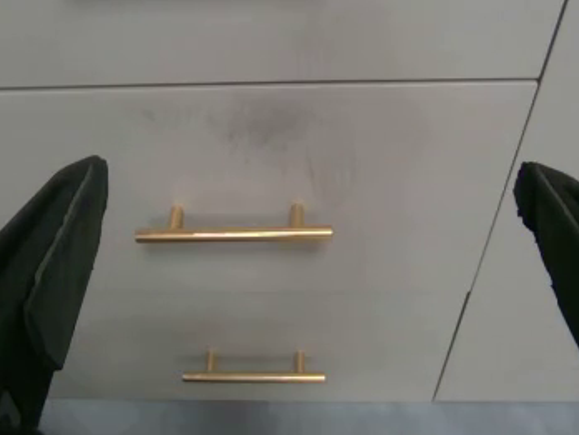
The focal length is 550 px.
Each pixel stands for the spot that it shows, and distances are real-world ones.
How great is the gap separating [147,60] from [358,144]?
0.15m

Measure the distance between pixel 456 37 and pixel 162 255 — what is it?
295 millimetres

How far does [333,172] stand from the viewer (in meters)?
0.40

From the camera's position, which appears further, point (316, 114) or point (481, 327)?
point (481, 327)

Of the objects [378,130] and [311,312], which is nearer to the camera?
[378,130]

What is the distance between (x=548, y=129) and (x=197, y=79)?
0.795ft

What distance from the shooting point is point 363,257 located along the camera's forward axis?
0.48m

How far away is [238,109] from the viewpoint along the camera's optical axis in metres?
0.35

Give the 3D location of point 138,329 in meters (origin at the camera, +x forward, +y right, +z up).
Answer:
(0.569, -0.159, -0.117)

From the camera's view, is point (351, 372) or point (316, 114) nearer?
point (316, 114)

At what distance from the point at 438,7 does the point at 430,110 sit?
2.89 inches

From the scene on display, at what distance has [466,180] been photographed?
1.342 ft

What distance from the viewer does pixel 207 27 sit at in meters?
0.31

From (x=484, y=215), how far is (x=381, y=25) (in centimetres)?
19.8

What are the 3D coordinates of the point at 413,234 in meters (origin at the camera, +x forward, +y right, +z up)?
(0.456, 0.103, -0.013)

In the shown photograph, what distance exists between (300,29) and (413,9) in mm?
65

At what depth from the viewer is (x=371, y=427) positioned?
0.71 metres

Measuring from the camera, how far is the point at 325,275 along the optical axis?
0.50 m

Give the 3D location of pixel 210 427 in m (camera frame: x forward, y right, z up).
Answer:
(0.727, -0.106, -0.277)

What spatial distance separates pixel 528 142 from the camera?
38.3 centimetres

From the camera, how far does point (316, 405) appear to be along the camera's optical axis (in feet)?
2.43
